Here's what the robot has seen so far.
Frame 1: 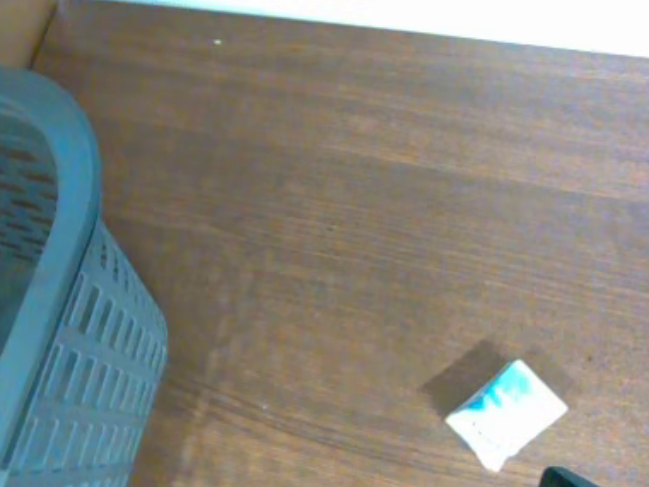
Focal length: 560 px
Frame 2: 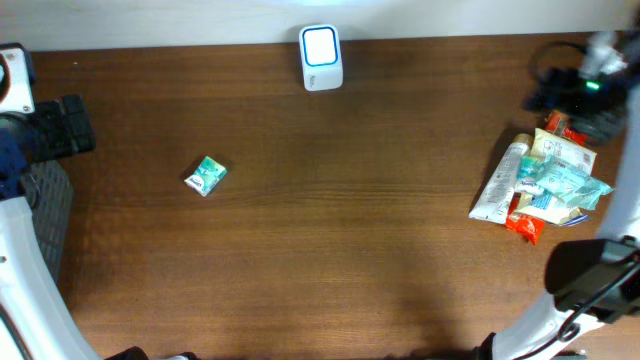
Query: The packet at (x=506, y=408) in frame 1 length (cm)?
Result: It's about 7.6 centimeters long.
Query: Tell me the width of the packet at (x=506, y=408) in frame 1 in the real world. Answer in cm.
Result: 5.3 centimeters, roughly.
